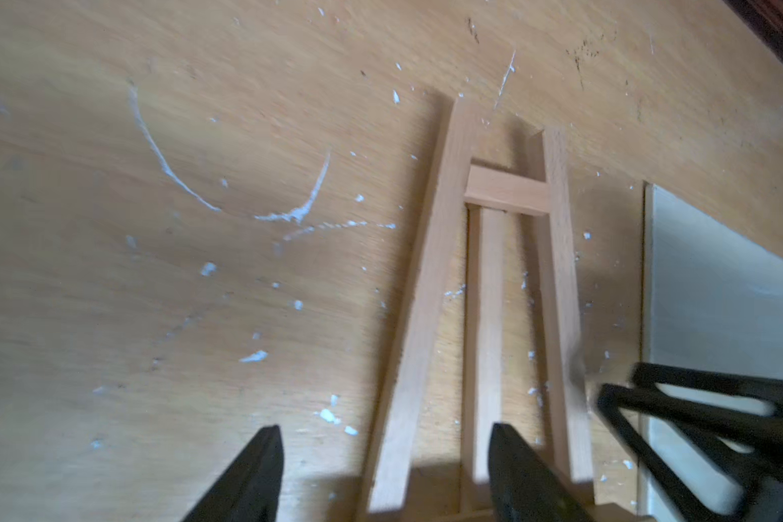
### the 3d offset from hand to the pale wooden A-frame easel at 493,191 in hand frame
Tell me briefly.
76 mm right, 20 mm up and 153 mm forward, gripper frame.

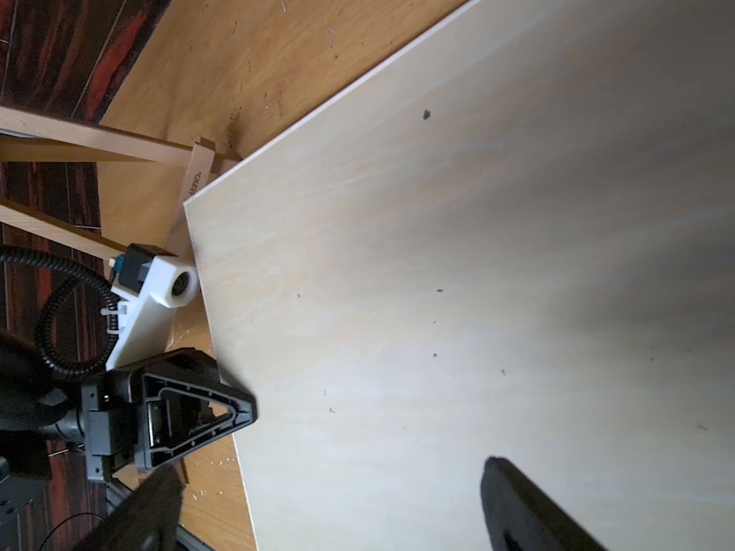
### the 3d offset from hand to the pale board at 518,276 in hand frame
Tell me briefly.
88 mm right, 19 mm up and 86 mm forward, gripper frame.

